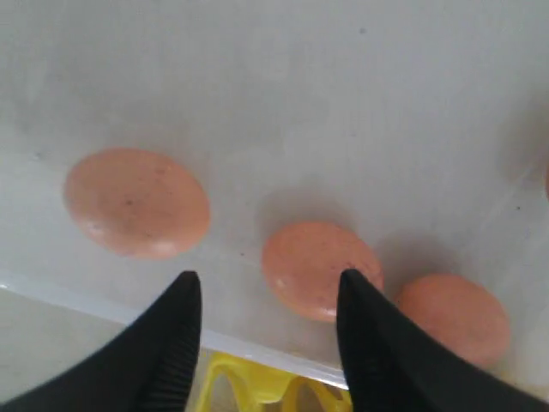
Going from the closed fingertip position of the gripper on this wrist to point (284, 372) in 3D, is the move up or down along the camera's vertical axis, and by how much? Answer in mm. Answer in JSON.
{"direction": "down", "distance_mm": 61}

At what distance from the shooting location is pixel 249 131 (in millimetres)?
194

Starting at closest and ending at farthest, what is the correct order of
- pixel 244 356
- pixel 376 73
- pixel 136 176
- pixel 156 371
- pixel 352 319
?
pixel 156 371 → pixel 352 319 → pixel 136 176 → pixel 376 73 → pixel 244 356

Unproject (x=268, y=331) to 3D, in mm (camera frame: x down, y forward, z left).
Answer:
(78, 232, 3)

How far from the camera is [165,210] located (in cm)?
16.1

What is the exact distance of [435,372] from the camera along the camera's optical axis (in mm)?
72

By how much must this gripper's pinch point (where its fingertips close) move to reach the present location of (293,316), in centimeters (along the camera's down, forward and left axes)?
(3.8, 11.1, -1.2)

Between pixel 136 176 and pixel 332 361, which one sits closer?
pixel 136 176

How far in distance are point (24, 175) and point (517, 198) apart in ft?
0.787

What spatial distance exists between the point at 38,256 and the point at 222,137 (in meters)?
0.103

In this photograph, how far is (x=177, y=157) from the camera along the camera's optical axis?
193 millimetres

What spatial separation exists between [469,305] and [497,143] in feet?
0.263

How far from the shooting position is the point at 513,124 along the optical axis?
0.209 m

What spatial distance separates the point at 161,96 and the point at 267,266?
0.284 feet

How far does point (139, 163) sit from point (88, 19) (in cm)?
6.2

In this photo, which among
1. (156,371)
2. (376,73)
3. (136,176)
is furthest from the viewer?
(376,73)

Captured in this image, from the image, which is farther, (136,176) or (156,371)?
(136,176)

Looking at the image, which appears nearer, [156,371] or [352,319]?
[156,371]

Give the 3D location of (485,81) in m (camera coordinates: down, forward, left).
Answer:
(-0.050, 0.200, -0.100)

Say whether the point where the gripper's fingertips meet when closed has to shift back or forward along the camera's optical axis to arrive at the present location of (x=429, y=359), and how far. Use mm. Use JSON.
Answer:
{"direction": "back", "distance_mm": 43}

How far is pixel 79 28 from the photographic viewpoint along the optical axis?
17.2cm

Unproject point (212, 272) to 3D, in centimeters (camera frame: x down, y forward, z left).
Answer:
(4.3, 21.5, 3.1)

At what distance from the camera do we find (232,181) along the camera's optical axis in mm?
201

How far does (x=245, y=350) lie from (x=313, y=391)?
4.0 cm

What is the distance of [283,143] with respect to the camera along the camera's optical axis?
0.198 metres

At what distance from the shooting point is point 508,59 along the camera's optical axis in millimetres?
198

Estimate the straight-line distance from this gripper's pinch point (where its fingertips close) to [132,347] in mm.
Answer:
49
